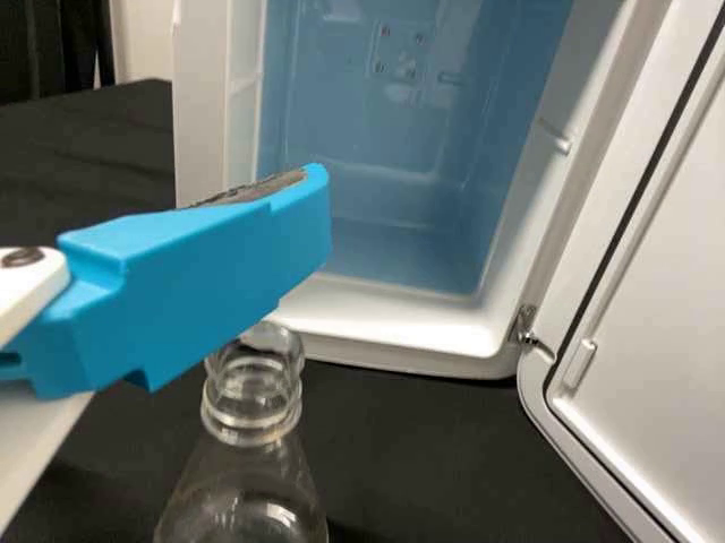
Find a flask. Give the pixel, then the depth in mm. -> column 252, row 396, 180 mm
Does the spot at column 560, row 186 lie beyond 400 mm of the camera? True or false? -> False.
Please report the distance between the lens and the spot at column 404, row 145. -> 496 mm.
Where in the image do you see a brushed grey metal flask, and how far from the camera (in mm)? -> Not in the image.
